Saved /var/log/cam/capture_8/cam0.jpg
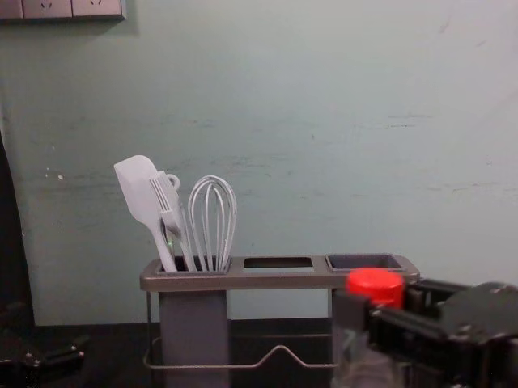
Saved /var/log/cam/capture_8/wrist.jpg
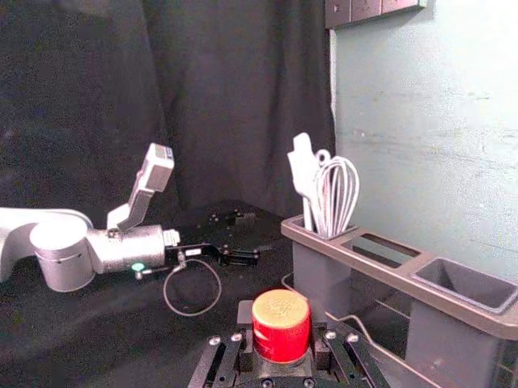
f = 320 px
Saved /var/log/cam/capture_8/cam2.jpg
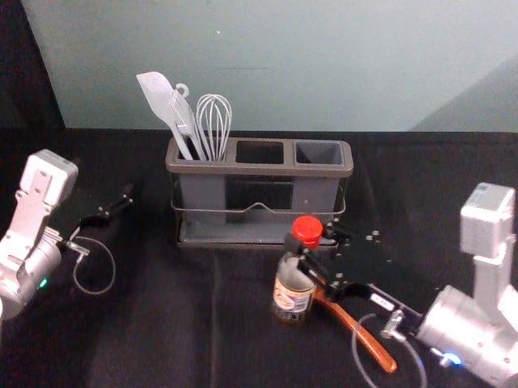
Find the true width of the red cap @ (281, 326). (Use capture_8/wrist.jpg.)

2.5 cm.

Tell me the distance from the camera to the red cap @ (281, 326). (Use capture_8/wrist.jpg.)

13.0 cm.

